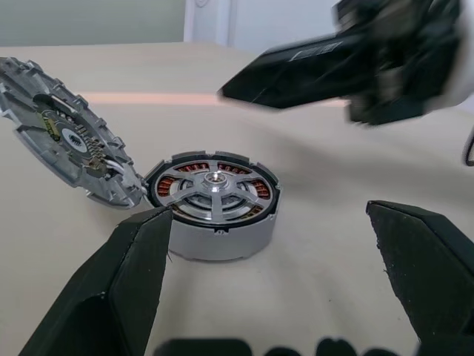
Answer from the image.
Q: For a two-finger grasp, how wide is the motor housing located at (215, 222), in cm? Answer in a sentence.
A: To fit around the motor housing located at (215, 222), the fingers should spread 6.8 centimeters.
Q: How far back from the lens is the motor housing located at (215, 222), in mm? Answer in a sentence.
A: From where the picture was taken, the motor housing located at (215, 222) is about 148 millimeters away.
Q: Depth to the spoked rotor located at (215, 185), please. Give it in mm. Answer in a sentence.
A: Seen from the camera, the spoked rotor located at (215, 185) lies at a depth of 168 millimeters.
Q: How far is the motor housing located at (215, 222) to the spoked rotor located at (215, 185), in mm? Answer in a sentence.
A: Measured point to point, the motor housing located at (215, 222) and the spoked rotor located at (215, 185) are 27 millimeters apart.
